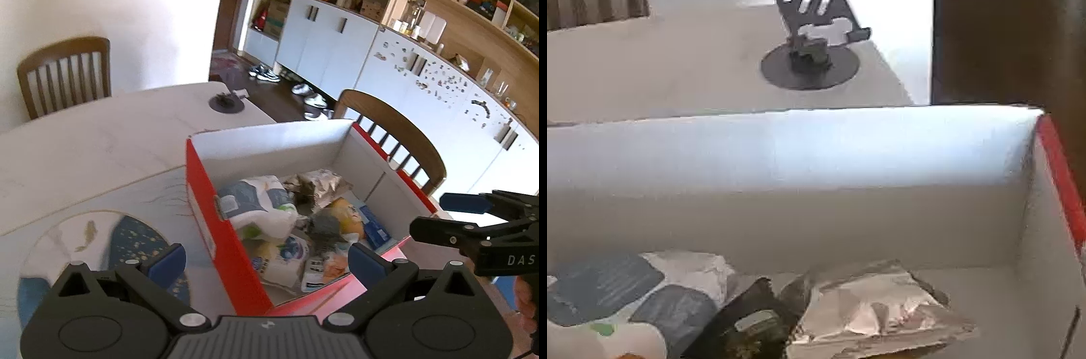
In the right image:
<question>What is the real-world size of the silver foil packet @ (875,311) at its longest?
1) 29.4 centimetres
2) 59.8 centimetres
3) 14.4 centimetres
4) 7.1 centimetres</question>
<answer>4</answer>
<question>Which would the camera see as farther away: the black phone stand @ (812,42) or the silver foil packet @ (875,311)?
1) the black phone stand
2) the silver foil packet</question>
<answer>1</answer>
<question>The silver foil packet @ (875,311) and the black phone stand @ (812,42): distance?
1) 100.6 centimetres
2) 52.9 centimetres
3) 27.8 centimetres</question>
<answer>3</answer>
